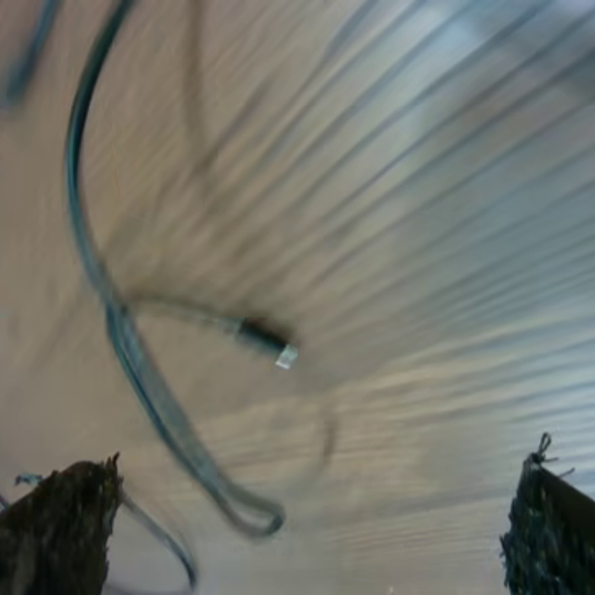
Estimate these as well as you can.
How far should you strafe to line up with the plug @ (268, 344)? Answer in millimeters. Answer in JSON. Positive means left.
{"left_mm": 25}
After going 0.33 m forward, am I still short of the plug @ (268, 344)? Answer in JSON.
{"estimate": false}
